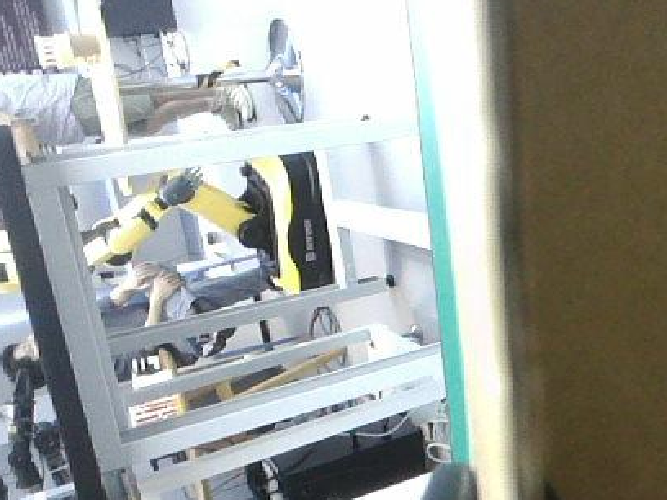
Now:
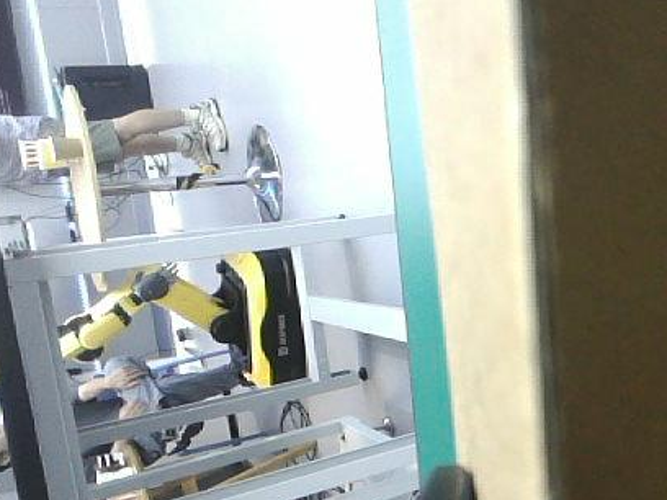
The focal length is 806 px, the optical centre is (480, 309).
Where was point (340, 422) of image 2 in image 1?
[369, 329]
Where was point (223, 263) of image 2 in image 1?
[247, 167]
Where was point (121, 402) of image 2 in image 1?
[154, 306]
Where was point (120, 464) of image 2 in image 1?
[155, 368]
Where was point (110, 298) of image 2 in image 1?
[136, 202]
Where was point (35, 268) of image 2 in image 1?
[54, 174]
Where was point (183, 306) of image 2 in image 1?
[210, 210]
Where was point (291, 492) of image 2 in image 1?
[323, 400]
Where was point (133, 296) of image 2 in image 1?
[158, 200]
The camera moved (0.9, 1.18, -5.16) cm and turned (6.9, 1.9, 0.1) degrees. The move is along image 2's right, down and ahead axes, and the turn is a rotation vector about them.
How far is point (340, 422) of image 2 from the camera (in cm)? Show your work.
Same point in image 1: (369, 329)
Lens distortion: small
Without the rotation = (369, 329) rotated by (-6.9, -1.9, -0.1) degrees = (340, 427)
Shift in y = 427 - 422 = 5 px, too small to triangulate
Depth ≈ 309.1 cm
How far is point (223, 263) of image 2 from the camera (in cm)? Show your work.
Same point in image 1: (247, 167)
Lens distortion: small
Without the rotation = (247, 167) rotated by (-6.9, -1.9, -0.1) degrees = (221, 265)
Shift in x = 221 - 223 = -2 px, too small to triangulate
Depth ≈ 351.3 cm
